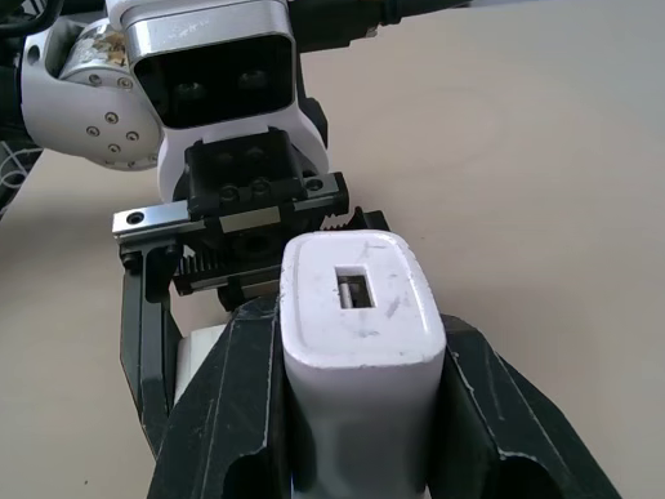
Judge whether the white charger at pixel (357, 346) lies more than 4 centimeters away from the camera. yes
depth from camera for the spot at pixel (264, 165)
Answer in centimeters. around 15.6 centimeters
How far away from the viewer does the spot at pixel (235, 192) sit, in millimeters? around 148 millimeters
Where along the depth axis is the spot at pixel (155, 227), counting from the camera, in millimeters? around 151 millimeters
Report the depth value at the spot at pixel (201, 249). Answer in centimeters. around 16.3 centimeters
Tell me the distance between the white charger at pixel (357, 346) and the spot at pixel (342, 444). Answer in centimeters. around 1.5 centimeters
